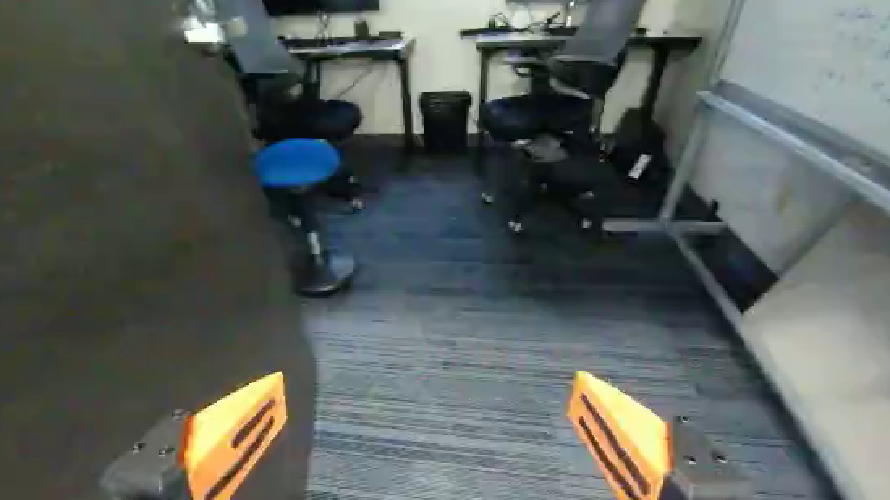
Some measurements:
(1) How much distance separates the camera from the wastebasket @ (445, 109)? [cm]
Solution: ~273.2cm
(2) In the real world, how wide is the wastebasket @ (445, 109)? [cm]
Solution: ~32.0cm
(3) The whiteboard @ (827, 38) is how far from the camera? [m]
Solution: ~0.942m
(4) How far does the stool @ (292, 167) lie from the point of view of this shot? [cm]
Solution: ~136.3cm
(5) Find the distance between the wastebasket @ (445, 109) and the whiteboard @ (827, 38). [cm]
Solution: ~209.2cm
